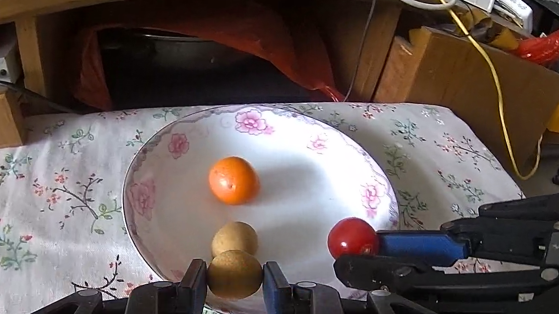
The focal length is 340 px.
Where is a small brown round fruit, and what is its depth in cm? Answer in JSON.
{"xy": [233, 271], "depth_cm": 14.5}
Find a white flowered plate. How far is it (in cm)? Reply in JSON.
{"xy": [318, 178], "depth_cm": 26.6}
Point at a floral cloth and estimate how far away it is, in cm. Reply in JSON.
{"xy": [15, 230], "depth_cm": 21.0}
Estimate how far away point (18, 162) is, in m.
0.26
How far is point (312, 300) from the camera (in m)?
0.10
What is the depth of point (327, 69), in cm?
45.7
